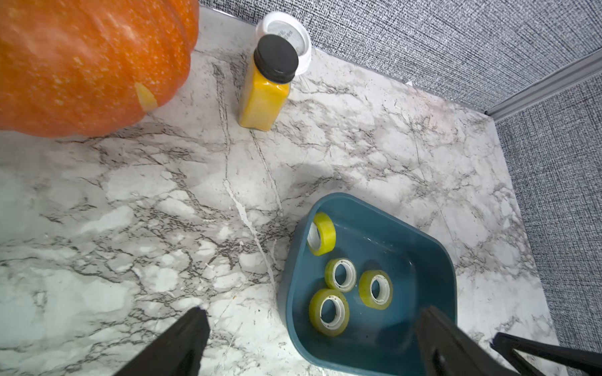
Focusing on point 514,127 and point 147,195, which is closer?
point 147,195

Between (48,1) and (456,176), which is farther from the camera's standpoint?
(456,176)

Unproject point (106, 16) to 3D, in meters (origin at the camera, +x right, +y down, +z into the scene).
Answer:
(-0.119, -0.099, 0.144)

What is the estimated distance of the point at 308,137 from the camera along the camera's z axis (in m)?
0.335

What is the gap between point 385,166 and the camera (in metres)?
0.391

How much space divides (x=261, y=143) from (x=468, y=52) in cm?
49.2

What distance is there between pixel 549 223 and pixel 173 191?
0.847 meters

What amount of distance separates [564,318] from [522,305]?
0.188 metres

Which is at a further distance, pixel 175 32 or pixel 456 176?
pixel 456 176

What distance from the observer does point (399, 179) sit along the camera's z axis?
0.399 metres

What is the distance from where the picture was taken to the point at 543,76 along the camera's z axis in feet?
1.818

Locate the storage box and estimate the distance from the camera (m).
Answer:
(403,244), 0.333 m

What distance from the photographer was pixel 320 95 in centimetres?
36.7

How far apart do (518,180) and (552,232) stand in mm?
144

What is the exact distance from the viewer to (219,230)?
0.251m

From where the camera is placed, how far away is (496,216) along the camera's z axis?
1.681 feet

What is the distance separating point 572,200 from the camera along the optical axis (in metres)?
0.526

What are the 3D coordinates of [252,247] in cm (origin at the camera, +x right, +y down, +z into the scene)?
(-5.5, 6.5, 26.2)
